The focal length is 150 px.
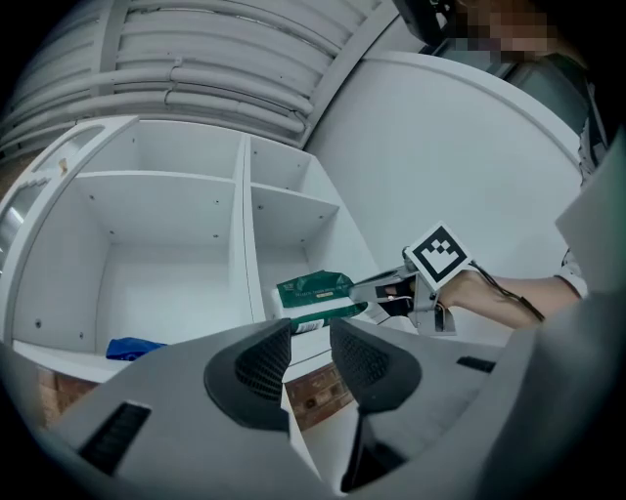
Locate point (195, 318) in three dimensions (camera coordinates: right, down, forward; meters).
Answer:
(-0.293, 0.176, 0.289)

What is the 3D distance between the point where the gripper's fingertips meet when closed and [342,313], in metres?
0.140

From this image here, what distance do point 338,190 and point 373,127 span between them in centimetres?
45.4

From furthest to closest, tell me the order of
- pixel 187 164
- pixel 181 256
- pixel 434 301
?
pixel 187 164 → pixel 181 256 → pixel 434 301

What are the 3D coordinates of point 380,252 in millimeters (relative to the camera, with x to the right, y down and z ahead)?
(328, 21, 685)

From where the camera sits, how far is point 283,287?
0.738ft

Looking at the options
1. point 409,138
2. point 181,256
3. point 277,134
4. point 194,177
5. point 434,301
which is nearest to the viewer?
point 434,301

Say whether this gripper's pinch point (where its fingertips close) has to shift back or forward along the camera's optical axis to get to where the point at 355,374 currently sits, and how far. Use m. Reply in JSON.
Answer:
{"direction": "back", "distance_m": 0.036}

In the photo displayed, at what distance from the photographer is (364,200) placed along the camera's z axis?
76.9 cm

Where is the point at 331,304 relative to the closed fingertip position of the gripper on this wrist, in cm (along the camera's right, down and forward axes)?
(2.2, 3.9, 12.3)

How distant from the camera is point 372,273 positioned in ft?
1.101

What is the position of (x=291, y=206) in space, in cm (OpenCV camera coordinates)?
(-5.4, -10.8, 37.1)

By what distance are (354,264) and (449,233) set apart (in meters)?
0.250

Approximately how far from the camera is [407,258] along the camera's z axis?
0.614 feet

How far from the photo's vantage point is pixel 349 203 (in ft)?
2.808

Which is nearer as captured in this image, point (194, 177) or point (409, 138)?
point (194, 177)

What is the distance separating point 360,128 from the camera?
775 millimetres

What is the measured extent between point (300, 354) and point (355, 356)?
11.4cm

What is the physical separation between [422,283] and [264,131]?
1294 millimetres

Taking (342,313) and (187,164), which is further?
(187,164)

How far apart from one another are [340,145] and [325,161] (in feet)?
0.586

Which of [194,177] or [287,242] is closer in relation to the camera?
[194,177]

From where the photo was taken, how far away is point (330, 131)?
1016 millimetres

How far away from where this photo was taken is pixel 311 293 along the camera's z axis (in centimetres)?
23.4

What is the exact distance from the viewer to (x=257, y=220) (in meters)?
0.375

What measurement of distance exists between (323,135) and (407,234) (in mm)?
1098

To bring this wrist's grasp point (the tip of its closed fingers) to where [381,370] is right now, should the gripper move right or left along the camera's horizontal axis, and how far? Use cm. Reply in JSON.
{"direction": "right", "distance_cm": 2.5}
